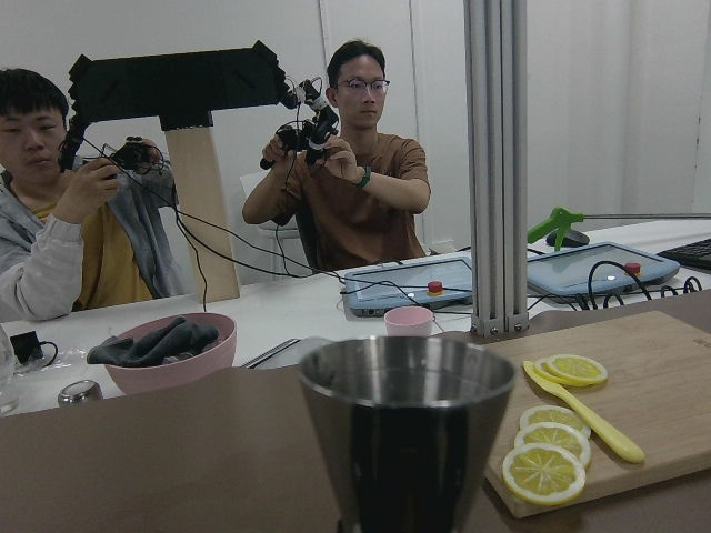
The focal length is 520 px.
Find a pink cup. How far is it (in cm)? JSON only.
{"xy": [409, 320], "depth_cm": 82.6}
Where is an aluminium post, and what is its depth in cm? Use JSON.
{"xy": [499, 167], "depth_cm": 58.9}
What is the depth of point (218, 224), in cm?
116.3
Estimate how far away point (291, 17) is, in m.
2.308
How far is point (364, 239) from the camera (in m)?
1.689
